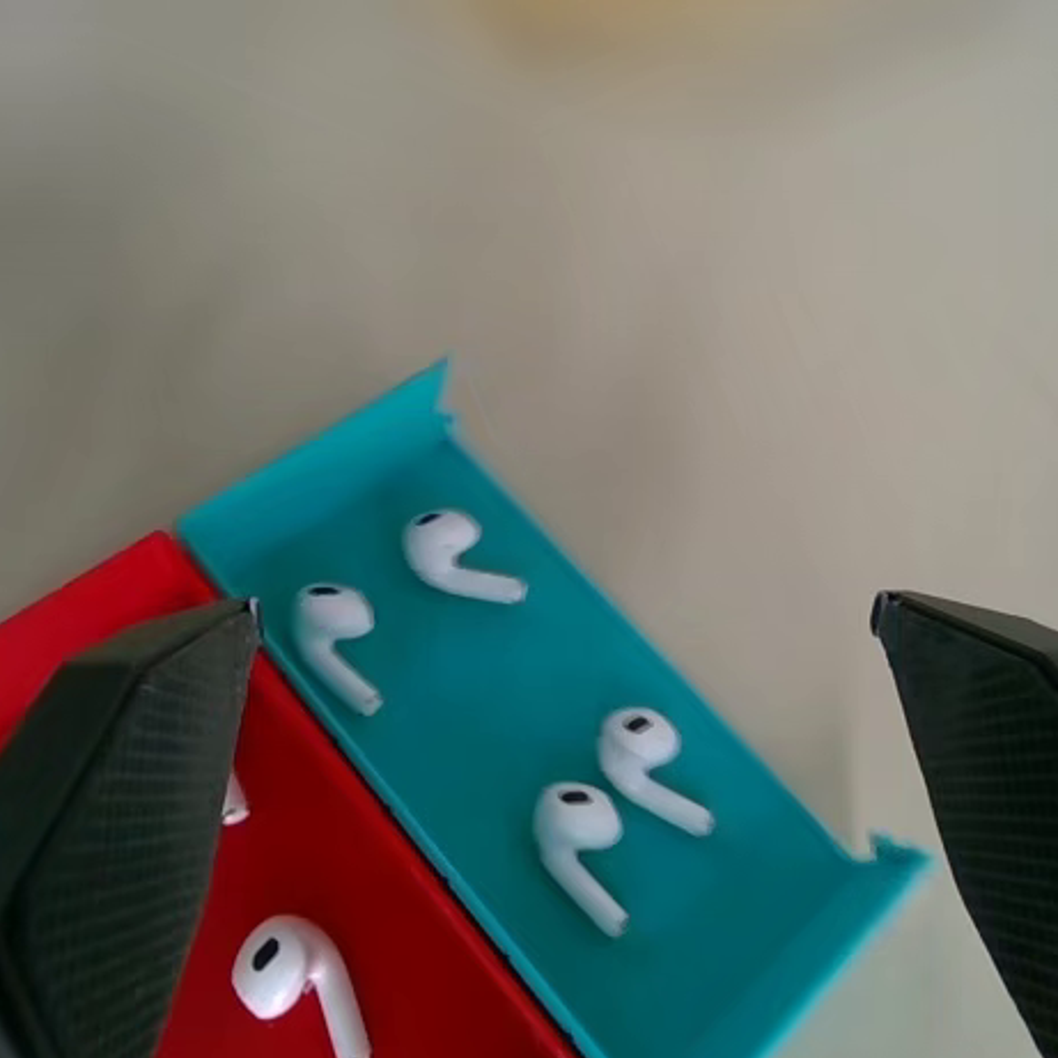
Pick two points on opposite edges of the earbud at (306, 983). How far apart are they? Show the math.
Actual size: about 2.9 cm
Opposite edges: (243, 944), (362, 1018)
Apparent size = sqrt((362 - 243)^2 + (1018 - 944)^2) = 140 px
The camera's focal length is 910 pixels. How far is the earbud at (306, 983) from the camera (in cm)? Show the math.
Depth = focal length * actual size / apparent size = 910 * 2.9 / 140 = 18.9 cm
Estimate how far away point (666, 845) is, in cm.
21.2
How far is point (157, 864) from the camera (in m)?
0.07
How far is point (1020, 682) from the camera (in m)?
0.07
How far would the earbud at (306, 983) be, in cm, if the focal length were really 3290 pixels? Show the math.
Depth = focal length * actual size / apparent size = 3290 * 2.9 / 140 = 68.2 cm
